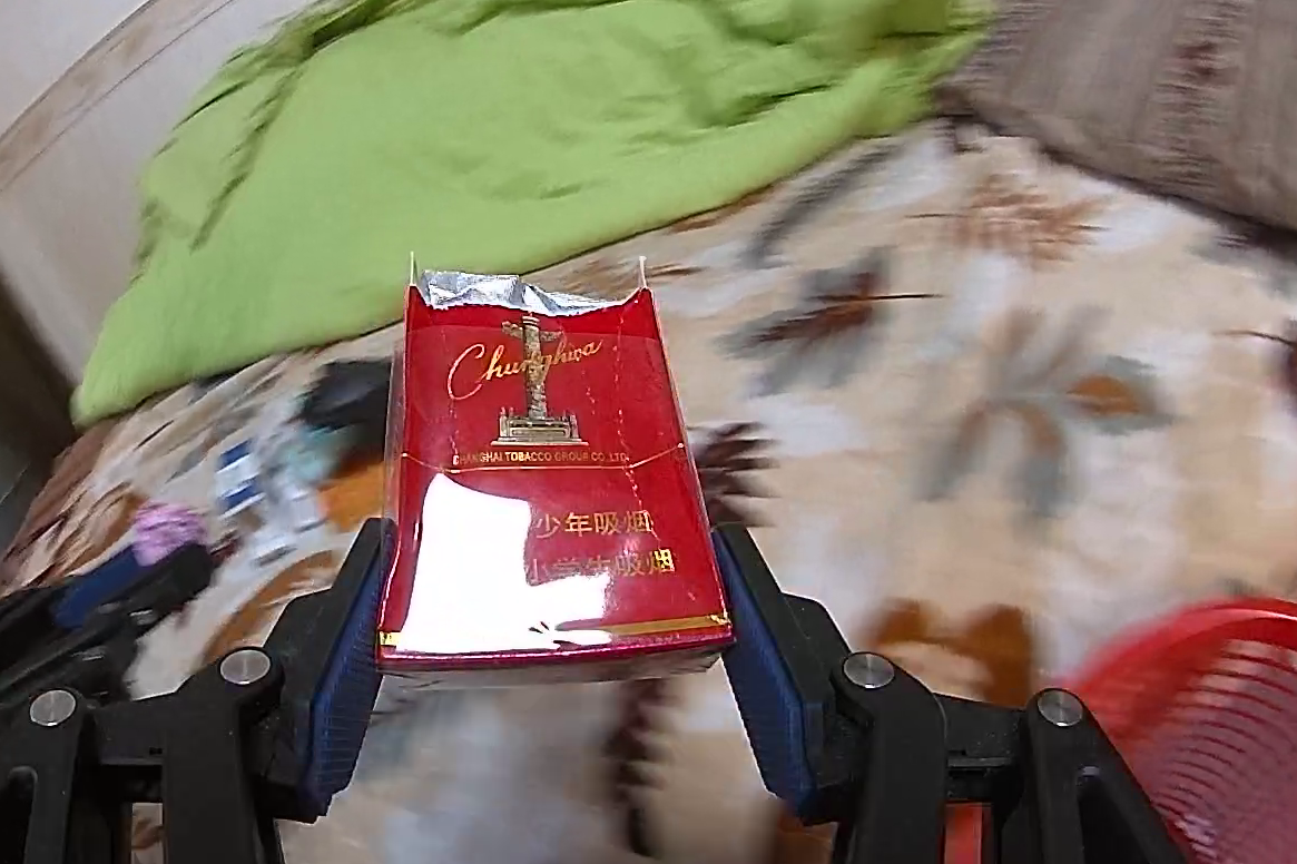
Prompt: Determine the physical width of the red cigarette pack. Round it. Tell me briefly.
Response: roughly 5 cm

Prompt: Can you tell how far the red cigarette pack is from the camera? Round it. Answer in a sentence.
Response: The depth is 12 cm.

